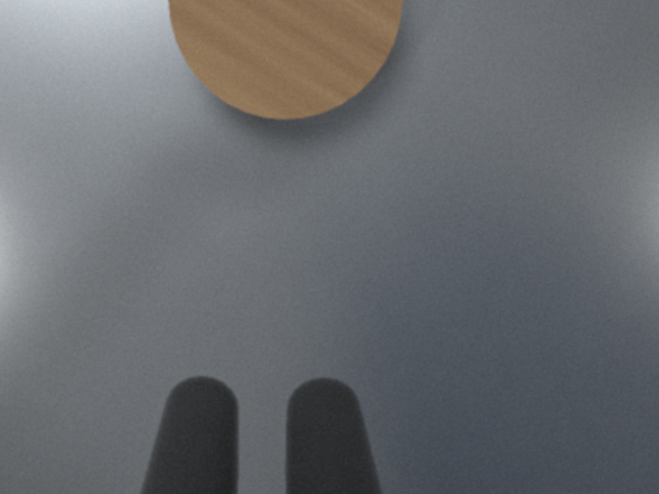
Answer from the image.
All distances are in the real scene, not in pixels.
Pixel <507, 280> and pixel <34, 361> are 145 mm apart.
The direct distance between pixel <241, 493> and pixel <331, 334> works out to 60 mm.
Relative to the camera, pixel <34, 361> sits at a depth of 220 mm.
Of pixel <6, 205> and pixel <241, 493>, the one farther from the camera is pixel <241, 493>.
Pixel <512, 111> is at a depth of 220 mm.
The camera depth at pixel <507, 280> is 233 mm.
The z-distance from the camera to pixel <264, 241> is 220 mm.
